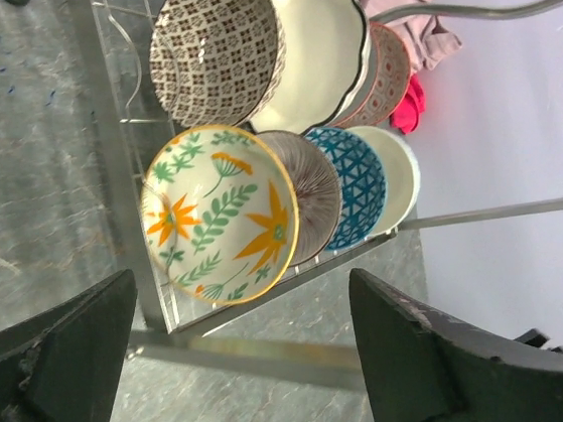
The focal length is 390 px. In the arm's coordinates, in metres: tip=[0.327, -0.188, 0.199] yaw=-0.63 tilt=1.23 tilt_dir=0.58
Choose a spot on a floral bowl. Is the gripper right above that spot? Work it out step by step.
Floral bowl: pixel (222, 212)
Where the gripper would land: (60, 291)
Offset right in the image ≈ 0.084 m
Offset up in the image ≈ 0.059 m
Image right, in the arm's axes = (cos(yaw), sin(yaw)) = (cos(-0.63), sin(-0.63)) = (0.808, -0.589)
Image up, in the arm's axes = (-sin(yaw), cos(yaw)) = (0.589, 0.808)
Move = offset right · image right + offset up · image up = 0.084 · (0.808, -0.589) + 0.059 · (0.589, 0.808) = (0.103, -0.002) m
New position = tip + move = (0.327, -0.188) + (0.103, -0.002) = (0.430, -0.190) m
Distance to move = √(0.103² + (-0.002)²) = 0.103 m
Lined up (within 0.02 m)? 0.103 ≥ 0.02, so no
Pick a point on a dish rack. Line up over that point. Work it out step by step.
Dish rack: pixel (112, 19)
Where the gripper would land: (60, 291)
Offset right in the image ≈ 0.020 m
Offset up in the image ≈ 0.230 m
Image right, in the arm's axes = (cos(yaw), sin(yaw)) = (cos(-0.63), sin(-0.63)) = (0.808, -0.589)
Image up, in the arm's axes = (-sin(yaw), cos(yaw)) = (0.589, 0.808)
Move = offset right · image right + offset up · image up = 0.020 · (0.808, -0.589) + 0.230 · (0.589, 0.808) = (0.152, 0.174) m
New position = tip + move = (0.327, -0.188) + (0.152, 0.174) = (0.479, -0.014) m
Distance to move = √(0.152² + 0.174²) = 0.231 m
Lined up before moving (within 0.02 m)? 0.231 ≥ 0.02, so no
